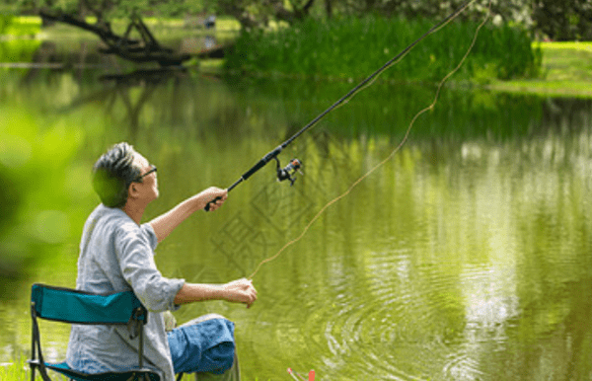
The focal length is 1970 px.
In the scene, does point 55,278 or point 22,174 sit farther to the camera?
point 55,278

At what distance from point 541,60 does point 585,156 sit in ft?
62.2

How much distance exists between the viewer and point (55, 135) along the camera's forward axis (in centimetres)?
441

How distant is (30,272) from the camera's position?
5540 millimetres

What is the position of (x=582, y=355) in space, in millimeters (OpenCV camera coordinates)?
(1374, 792, 9447)

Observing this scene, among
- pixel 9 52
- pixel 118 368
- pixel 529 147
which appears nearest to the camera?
pixel 118 368

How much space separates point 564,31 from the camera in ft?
170

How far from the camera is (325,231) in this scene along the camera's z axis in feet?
48.5

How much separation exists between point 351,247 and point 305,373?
16.0ft

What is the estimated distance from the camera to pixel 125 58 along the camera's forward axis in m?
51.8

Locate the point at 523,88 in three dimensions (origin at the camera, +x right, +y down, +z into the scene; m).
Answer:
(4.51, -2.03, 39.11)

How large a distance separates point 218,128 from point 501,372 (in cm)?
1823

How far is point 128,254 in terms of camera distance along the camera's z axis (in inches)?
213

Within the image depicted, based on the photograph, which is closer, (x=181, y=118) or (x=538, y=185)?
(x=538, y=185)

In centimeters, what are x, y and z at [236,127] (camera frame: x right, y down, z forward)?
(-82, -86, 2714)

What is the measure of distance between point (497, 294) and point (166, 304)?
6252 millimetres

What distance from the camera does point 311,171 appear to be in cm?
2022

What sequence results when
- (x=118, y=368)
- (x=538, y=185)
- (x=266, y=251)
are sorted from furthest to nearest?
(x=538, y=185) → (x=266, y=251) → (x=118, y=368)

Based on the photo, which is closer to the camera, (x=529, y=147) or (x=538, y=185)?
(x=538, y=185)

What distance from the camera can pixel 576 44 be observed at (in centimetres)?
4619

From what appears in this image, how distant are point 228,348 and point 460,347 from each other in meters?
3.79

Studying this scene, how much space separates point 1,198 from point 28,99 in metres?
28.9

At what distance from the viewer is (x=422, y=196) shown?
1759 cm
